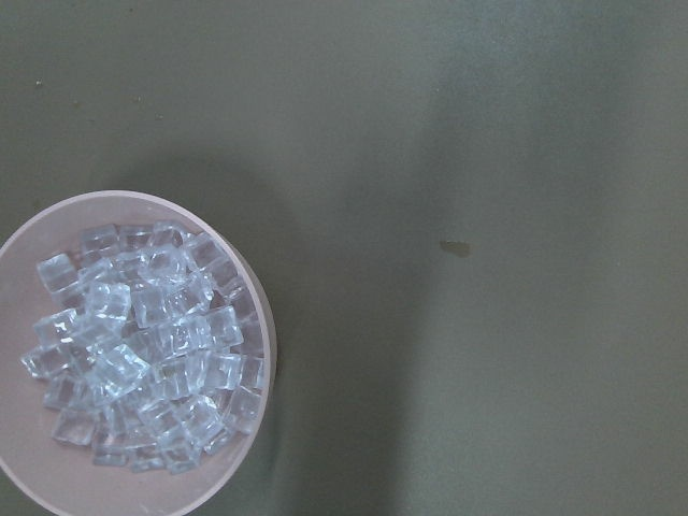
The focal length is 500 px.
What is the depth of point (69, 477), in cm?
32.6
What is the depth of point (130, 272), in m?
0.331
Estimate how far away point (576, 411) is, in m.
0.341
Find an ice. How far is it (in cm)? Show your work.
Position in the image: (58, 274)
Opposite edges: (41, 280), (72, 265)
Apparent size = sqrt((72 - 41)^2 + (280 - 265)^2) = 34 px
Real size ≈ 2.3 cm
Depth = focal length * real size / apparent size = 500 * 2.3 / 34 = 33.8 cm
